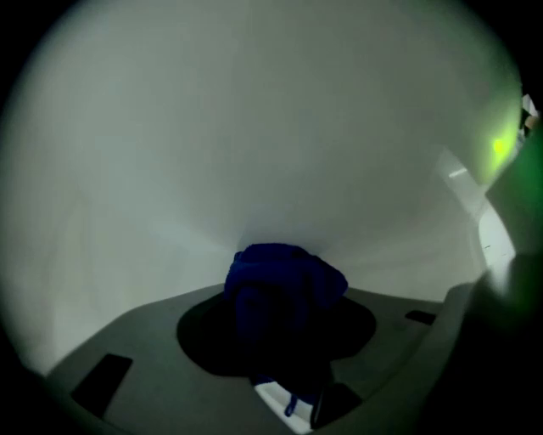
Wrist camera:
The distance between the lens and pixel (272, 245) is 9cm.
